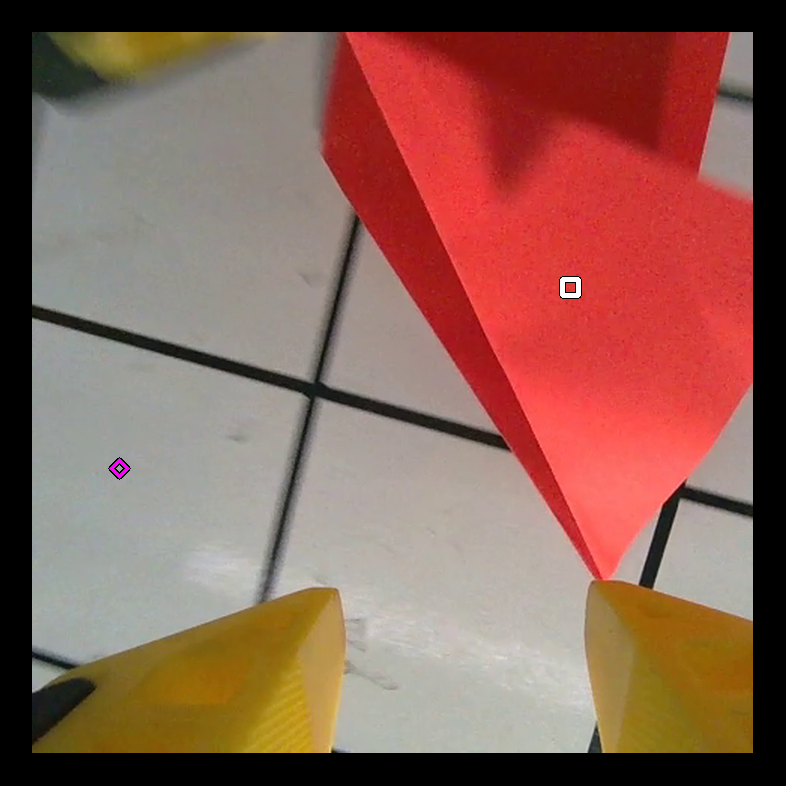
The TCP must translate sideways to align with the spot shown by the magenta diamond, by 9.7 centimeters left.
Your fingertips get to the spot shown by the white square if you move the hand 2.3 centimeters right, 3.8 centimeters up and 5.1 centimeters forward.
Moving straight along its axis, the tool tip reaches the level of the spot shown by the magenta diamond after 7.5 centimeters.
